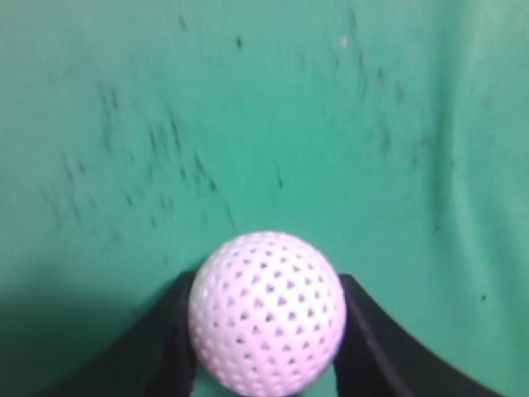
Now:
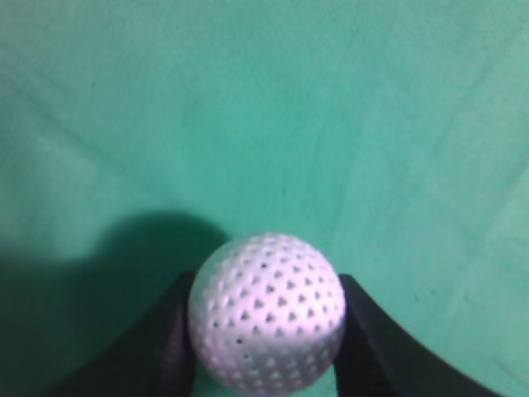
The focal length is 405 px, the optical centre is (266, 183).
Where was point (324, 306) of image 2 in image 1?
moved
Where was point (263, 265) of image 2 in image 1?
moved
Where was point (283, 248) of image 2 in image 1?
moved
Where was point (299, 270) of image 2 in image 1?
moved
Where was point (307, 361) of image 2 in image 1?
moved
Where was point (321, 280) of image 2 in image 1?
moved
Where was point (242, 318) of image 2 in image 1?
moved
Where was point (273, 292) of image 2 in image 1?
moved
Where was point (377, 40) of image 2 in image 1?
out of view
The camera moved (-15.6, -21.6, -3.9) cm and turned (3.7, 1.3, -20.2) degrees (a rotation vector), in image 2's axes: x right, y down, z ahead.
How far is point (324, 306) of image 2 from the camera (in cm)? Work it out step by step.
Match in image 1: it moved, so can't triangulate
Estimated depth ≈ 9.6 cm
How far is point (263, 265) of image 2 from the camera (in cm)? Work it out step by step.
Match in image 1: it moved, so can't triangulate
Estimated depth ≈ 9.8 cm
